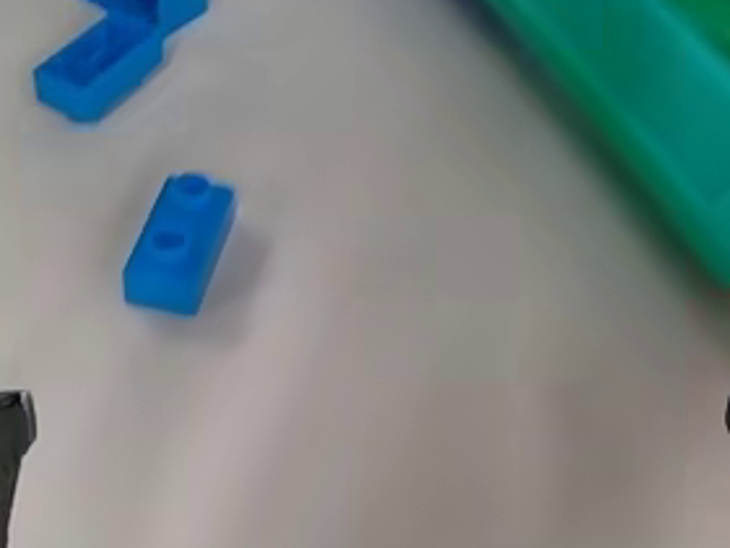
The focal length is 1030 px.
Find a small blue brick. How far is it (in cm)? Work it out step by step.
Pixel: (177, 250)
Edge pixels: (145, 231), (217, 259)
Size in the image = √((217 - 145)² + (259 - 231)²) = 77 px
Real size ≈ 1.6 cm
Depth = focal length × real size / size in the image = 1030 × 1.6 / 77 = 21.4 cm
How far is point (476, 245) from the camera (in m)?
0.235
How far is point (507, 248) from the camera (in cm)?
23.5
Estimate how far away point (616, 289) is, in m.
0.228
